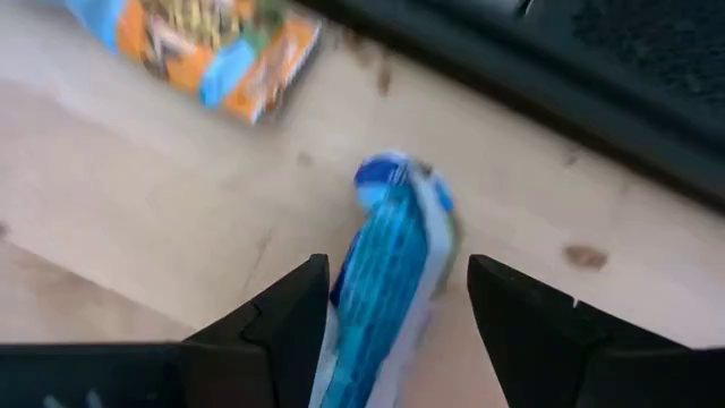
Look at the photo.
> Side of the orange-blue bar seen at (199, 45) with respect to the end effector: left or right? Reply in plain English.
The orange-blue bar seen at (199, 45) lies to the gripper's left.
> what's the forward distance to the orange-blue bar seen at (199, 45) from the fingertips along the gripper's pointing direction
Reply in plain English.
The fingertips would come level with the orange-blue bar seen at (199, 45) after a forward move of 1.8 centimeters.
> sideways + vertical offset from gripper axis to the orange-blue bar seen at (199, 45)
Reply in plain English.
The sideways and vertical offset from the gripper's axis to the orange-blue bar seen at (199, 45) is 5.8 centimeters left and 6.2 centimeters up.
